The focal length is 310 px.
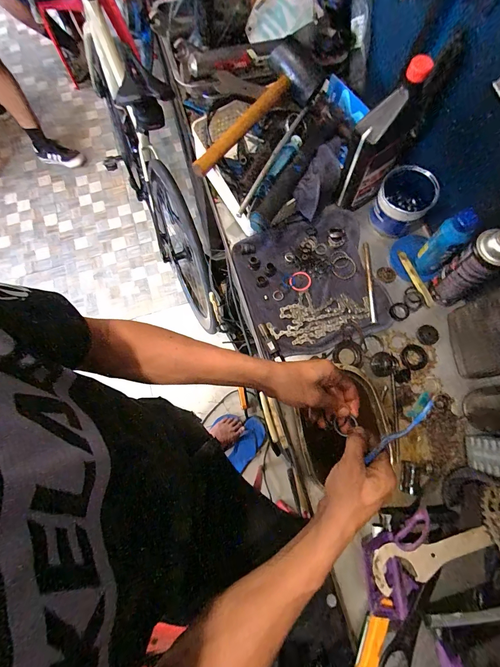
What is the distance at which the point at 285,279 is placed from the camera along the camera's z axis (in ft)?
2.034

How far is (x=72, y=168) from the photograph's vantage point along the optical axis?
5.505ft

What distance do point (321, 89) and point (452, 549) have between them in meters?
0.857

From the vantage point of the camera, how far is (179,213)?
4.225 ft

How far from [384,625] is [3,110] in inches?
104.35

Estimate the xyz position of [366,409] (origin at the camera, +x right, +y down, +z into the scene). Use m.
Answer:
(0.210, 0.136, 0.552)

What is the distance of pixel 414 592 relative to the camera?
0.473m

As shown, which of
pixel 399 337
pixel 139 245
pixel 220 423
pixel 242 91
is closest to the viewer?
pixel 399 337

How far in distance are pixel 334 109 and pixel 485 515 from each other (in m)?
0.769

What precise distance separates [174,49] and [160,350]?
59.8 centimetres

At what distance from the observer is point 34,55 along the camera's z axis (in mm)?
1814

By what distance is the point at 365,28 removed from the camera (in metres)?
0.648

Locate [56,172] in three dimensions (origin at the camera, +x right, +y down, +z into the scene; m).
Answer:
(-1.054, -0.878, 1.670)

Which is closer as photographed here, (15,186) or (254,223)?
(254,223)

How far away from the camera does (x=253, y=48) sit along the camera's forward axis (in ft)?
2.081

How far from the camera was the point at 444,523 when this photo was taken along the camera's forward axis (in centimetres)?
48.0

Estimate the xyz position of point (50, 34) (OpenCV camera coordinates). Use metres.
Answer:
(-1.069, -1.605, 1.644)

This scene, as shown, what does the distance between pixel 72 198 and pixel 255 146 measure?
142.5 cm

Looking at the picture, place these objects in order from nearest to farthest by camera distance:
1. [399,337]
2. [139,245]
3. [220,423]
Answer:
[399,337] → [220,423] → [139,245]

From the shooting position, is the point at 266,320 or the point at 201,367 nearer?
the point at 201,367

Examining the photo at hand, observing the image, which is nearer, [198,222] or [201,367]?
[201,367]

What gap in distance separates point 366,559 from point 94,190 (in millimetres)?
1994

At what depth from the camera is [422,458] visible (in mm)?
536
